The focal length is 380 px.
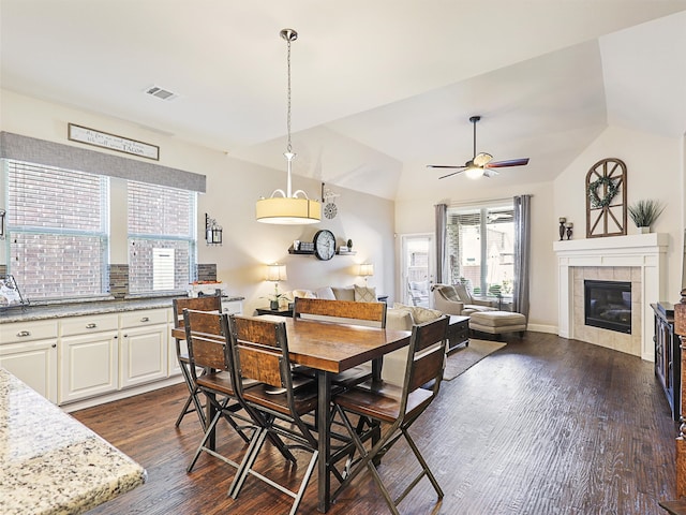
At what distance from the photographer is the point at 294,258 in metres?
6.27

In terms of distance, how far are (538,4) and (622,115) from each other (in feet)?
13.5

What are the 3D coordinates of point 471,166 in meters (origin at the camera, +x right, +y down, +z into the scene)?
(1.76, -1.25, 5.20)

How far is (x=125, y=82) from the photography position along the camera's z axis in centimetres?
322

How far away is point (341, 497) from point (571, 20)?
3200 millimetres

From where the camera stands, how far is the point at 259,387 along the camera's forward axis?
7.66ft

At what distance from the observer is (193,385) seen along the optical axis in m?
2.93

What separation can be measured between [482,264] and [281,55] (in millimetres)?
6316

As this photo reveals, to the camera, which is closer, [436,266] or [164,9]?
[164,9]

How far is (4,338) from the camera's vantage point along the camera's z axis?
2.93 metres

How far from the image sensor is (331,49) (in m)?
2.75

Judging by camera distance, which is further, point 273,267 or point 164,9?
point 273,267

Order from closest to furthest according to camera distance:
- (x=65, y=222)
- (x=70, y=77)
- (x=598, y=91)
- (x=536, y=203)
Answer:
(x=70, y=77) < (x=65, y=222) < (x=598, y=91) < (x=536, y=203)

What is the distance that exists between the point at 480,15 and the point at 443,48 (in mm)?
401

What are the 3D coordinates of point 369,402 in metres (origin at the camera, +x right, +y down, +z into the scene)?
(0.15, 0.82, 2.12)

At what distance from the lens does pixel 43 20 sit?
2.44m

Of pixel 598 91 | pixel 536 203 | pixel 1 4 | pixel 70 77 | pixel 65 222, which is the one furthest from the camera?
pixel 536 203

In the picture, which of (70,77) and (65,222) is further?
(65,222)

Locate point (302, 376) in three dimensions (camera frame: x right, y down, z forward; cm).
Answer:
(-26, 78, 248)

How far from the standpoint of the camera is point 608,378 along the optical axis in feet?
14.5

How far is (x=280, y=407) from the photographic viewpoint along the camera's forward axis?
2.06 metres

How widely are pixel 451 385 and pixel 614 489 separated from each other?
1.95 metres

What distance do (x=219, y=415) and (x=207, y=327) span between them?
0.66 meters
